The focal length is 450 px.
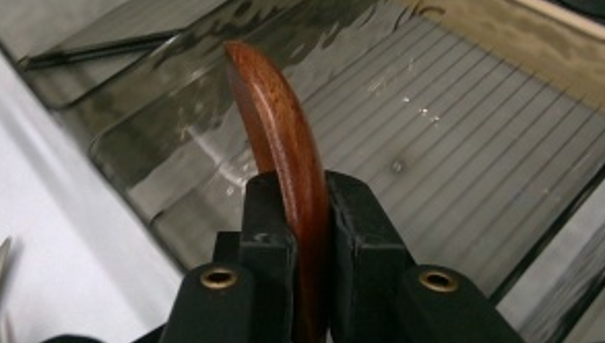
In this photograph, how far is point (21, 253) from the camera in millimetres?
243

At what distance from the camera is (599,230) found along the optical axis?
23.8 centimetres

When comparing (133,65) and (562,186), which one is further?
(562,186)

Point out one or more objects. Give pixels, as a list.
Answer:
- spoon (275,120)

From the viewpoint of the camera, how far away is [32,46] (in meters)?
0.316

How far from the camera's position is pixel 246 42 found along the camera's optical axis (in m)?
0.247

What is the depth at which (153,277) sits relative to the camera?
0.761 ft

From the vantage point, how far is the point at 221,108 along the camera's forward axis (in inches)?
10.39

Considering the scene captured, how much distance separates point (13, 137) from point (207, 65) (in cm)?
15.9

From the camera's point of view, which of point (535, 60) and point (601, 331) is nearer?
point (601, 331)

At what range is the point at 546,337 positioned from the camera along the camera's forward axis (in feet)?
0.703

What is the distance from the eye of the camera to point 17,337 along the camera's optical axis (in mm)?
217

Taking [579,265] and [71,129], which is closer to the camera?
[71,129]

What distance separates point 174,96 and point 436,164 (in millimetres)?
149

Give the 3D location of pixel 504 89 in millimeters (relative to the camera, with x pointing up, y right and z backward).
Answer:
(50, 122, -286)

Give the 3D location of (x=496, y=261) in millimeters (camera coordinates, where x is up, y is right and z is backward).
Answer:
(-44, 94, -228)

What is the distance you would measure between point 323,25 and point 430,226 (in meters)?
0.135
